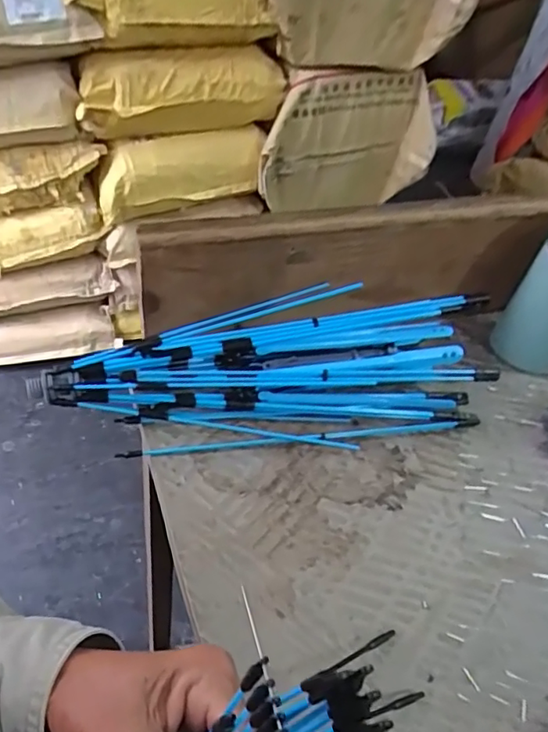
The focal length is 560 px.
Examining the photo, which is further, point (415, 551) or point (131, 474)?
point (131, 474)

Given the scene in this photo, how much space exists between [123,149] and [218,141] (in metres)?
0.203

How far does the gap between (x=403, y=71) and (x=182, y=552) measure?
4.159ft

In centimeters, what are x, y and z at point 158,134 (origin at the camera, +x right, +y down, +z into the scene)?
(-25.3, -45.5, 127.6)

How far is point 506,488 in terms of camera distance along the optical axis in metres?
0.409

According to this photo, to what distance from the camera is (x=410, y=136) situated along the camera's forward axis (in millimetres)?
1451

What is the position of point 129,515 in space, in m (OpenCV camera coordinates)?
(-0.317, 0.331, 1.160)

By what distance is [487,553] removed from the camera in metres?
0.365

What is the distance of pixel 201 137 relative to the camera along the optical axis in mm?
1312

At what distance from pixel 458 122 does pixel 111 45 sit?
159.7 centimetres

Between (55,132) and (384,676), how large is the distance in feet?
3.896

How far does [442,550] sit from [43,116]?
1.122 metres

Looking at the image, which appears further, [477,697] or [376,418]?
[376,418]

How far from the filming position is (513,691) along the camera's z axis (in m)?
0.298

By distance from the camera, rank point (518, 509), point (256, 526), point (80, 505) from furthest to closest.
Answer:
point (80, 505) > point (518, 509) > point (256, 526)

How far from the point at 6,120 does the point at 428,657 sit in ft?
3.914

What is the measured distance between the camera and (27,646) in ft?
0.698

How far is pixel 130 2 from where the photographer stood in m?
1.125

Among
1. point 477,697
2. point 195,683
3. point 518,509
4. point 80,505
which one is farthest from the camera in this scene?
point 80,505

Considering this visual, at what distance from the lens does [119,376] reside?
14.83 inches

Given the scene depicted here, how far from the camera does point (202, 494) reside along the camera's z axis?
1.176ft

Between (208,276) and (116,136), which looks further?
(116,136)

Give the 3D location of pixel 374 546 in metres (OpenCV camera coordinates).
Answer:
(0.062, 0.117, 0.354)
